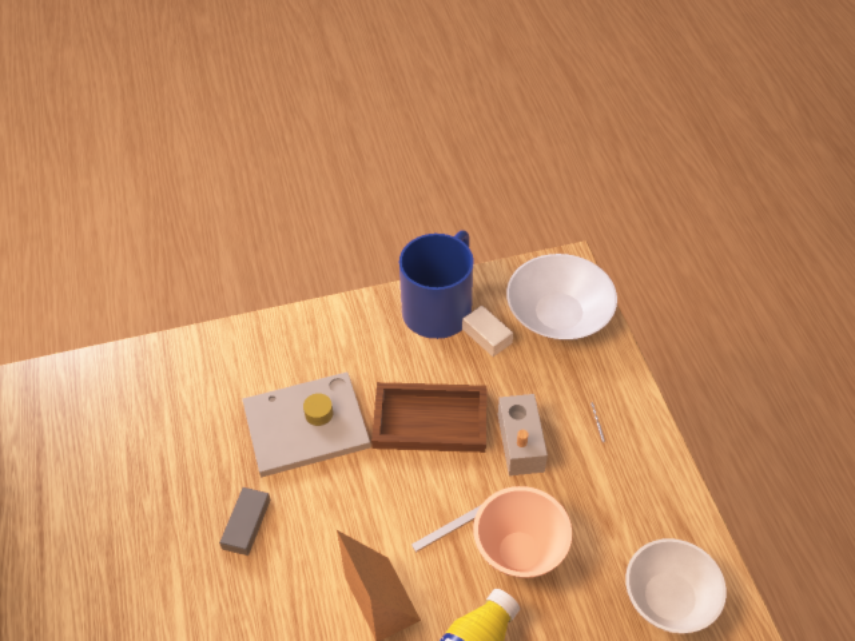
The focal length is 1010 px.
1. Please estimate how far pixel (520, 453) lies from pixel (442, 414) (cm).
10.8
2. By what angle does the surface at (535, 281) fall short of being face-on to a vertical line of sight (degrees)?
40
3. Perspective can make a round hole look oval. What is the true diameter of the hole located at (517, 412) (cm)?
1.9
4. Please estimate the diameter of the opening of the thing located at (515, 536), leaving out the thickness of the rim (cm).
8.4
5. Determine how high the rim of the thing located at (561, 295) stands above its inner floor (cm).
2.9
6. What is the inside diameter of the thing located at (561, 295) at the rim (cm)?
12.0
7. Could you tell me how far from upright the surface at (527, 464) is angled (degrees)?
1
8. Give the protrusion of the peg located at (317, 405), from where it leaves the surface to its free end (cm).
1.7
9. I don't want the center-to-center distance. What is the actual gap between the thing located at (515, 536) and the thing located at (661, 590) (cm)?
5.8
